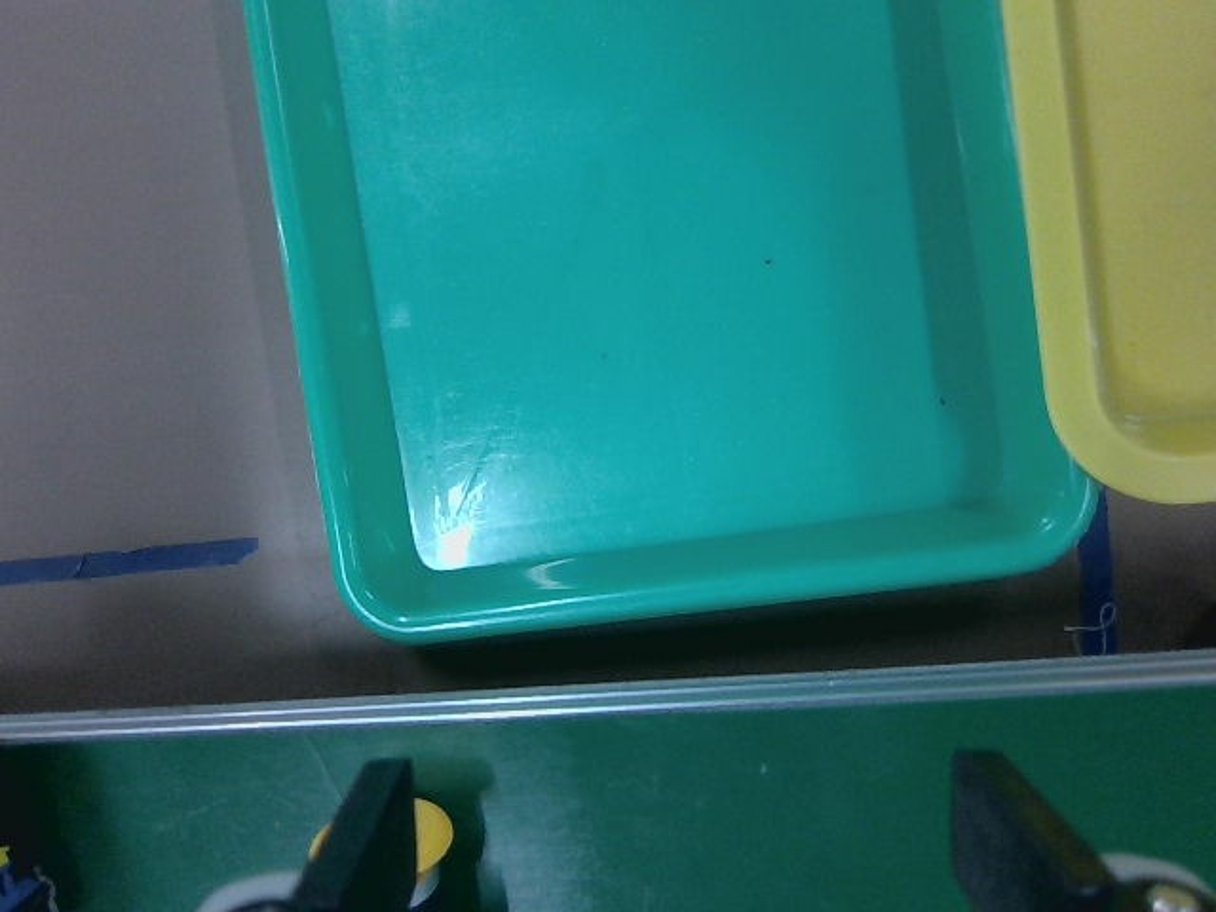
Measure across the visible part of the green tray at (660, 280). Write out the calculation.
Actual size ≈ 23.9 cm
Opposite edges: (296, 327), (1022, 241)
Size in the image = √((1022 - 296)² + (327 - 241)²) = 731 px
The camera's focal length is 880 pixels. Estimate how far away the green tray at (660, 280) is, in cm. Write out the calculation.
Distance from the camera = focal length · actual size / size in the image = 880 · 23.9 / 731 = 28.8 cm
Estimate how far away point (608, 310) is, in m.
0.310
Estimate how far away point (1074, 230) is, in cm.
25.6
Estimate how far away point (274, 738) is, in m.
0.270
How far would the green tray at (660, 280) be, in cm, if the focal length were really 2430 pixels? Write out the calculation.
Distance from the camera = focal length · actual size / size in the image = 2430 · 23.9 / 731 = 79.4 cm
